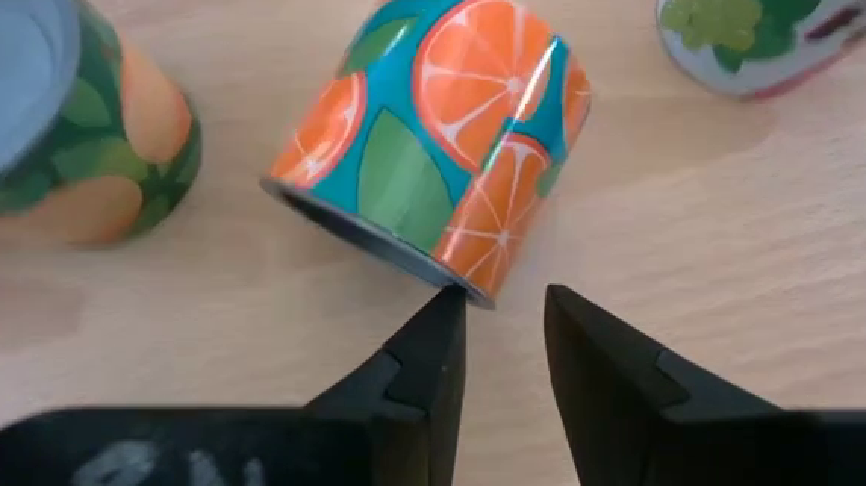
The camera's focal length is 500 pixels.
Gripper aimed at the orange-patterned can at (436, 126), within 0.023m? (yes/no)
no
